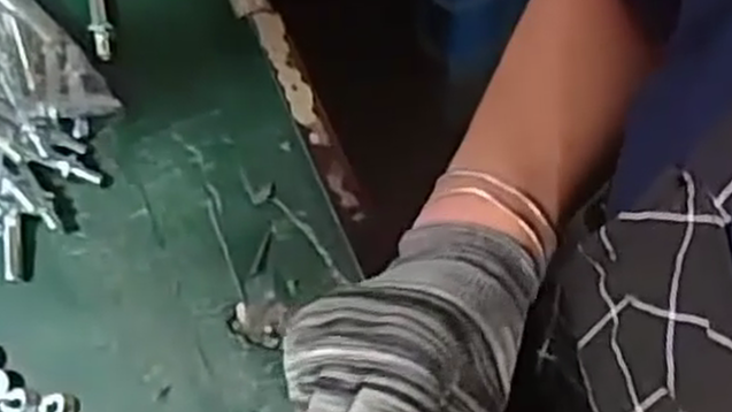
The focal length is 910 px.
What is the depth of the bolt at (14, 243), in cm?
44.7
